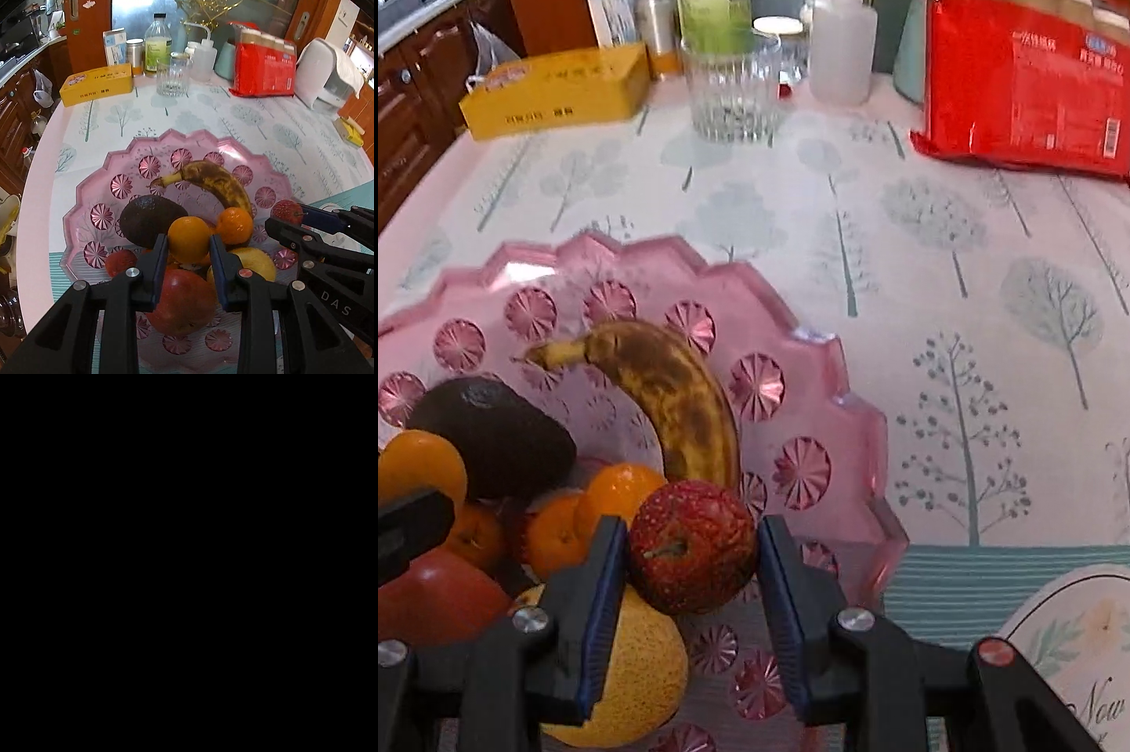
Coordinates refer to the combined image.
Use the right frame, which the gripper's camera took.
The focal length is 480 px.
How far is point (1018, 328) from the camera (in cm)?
26.0
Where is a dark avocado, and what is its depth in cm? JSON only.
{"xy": [502, 437], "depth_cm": 19.8}
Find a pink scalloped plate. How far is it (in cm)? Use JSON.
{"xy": [838, 414], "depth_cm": 17.5}
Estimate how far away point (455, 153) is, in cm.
41.3
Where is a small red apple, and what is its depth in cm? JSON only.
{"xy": [693, 546], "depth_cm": 10.3}
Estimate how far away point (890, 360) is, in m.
0.257
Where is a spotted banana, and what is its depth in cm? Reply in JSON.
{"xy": [682, 398], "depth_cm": 19.4}
